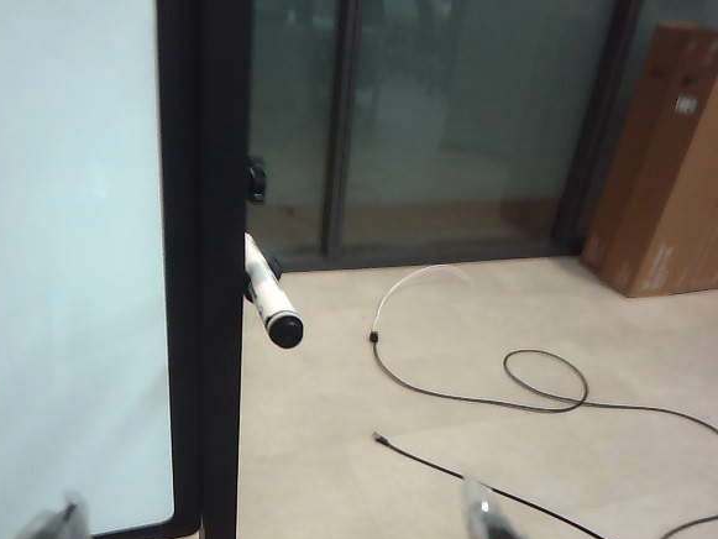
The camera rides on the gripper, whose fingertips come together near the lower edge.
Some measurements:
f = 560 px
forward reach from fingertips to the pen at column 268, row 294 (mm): 151
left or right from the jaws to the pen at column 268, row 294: left
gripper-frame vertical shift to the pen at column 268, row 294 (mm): down by 49
